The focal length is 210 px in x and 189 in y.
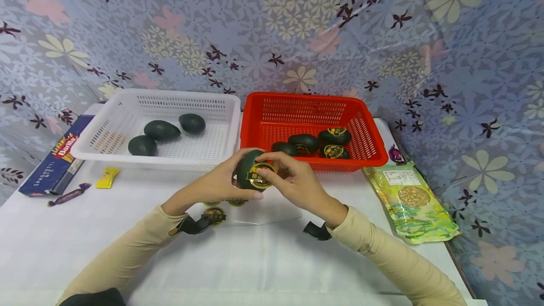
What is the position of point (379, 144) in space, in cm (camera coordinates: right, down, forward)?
(28.2, -2.1, 50.8)

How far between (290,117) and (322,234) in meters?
0.48

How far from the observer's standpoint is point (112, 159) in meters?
0.53

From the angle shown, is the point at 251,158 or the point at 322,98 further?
the point at 322,98

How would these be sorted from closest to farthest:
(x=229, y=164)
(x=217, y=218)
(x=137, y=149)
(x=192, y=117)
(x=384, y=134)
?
(x=229, y=164) < (x=217, y=218) < (x=137, y=149) < (x=192, y=117) < (x=384, y=134)

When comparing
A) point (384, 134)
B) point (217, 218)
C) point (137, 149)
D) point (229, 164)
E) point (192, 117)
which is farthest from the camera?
point (384, 134)

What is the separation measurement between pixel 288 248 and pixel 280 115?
48.1 centimetres

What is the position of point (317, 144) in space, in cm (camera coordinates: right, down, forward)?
(14.4, -2.4, 57.5)

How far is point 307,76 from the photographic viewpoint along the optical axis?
57.5cm

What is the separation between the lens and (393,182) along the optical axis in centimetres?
51.5

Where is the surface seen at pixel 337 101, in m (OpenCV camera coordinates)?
(0.219, -0.173, 0.628)

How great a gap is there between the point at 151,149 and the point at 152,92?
0.678ft

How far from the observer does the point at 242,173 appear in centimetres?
36.7

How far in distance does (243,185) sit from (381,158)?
1.083 feet

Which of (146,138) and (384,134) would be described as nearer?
(146,138)

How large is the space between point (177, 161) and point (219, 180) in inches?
9.92

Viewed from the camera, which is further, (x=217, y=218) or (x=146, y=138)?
(x=146, y=138)

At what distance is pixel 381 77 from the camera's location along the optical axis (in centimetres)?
59.9

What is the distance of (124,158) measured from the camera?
0.54 metres

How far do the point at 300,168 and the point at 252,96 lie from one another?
347 mm

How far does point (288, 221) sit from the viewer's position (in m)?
0.47

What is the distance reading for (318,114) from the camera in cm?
73.3

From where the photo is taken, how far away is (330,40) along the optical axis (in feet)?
1.61
